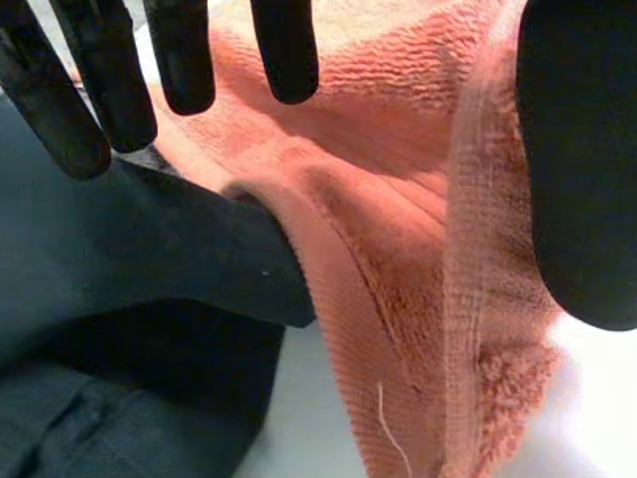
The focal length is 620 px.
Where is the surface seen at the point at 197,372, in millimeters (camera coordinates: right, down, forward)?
(-33, 37, 166)

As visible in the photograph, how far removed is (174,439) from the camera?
0.504ft

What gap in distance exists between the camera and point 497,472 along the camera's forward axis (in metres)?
0.129

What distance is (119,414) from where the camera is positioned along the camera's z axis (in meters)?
0.154

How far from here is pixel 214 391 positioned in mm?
164

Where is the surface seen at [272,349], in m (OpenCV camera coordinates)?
(-0.013, 0.032, 0.174)

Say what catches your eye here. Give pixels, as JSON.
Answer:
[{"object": "dark clothing", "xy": [3, 405]}]

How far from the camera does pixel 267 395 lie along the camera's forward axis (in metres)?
0.165

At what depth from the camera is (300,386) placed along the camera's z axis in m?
0.164

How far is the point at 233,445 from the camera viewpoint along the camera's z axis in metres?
0.156

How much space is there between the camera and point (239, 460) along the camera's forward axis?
0.154m
